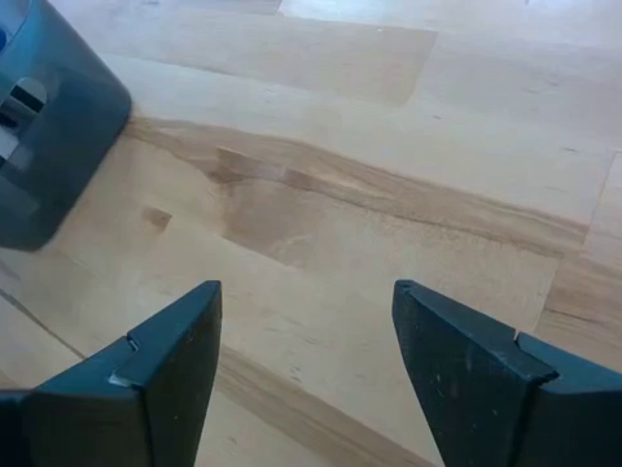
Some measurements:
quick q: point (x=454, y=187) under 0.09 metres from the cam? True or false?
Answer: False.
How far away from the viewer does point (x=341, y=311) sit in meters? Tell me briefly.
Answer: Around 0.177 metres.
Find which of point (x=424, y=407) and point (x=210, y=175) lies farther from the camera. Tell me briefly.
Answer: Point (x=210, y=175), by depth.
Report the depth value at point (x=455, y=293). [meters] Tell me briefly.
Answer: Close to 0.166 metres.
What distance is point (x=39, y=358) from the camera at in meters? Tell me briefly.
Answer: 0.220 metres or so.
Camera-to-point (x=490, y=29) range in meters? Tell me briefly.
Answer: 0.197 metres, roughly.
